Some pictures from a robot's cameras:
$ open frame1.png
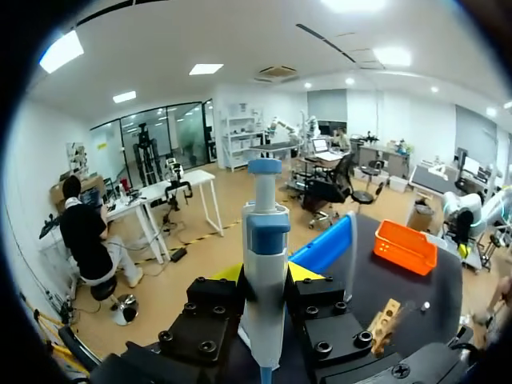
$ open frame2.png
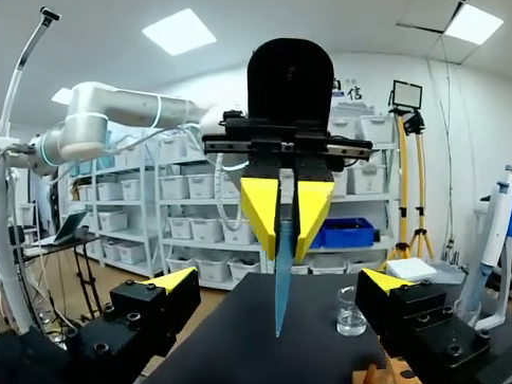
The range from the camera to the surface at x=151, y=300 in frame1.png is one hundred seven centimetres.
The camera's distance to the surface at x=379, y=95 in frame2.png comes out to two hundred four centimetres.
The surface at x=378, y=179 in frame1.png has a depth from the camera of three hundred five centimetres.
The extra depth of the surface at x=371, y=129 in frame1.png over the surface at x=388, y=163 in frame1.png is one hundred eleven centimetres.
